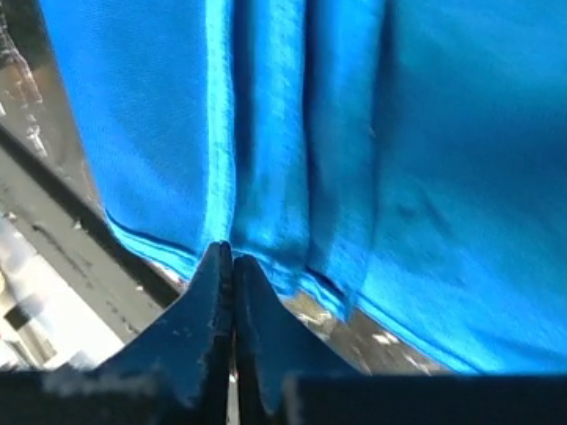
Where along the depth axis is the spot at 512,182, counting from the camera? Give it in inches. It's roughly 4.0 inches from the lens.
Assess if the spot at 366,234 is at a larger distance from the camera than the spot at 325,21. yep
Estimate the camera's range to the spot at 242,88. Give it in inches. I'd say 4.8 inches.
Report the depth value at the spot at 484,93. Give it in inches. Maybe 3.7 inches.
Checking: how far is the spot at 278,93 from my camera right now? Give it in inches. That's 4.6 inches.
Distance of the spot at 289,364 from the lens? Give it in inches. Roughly 3.2 inches.
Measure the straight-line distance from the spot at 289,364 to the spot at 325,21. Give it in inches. My estimate is 2.2 inches.
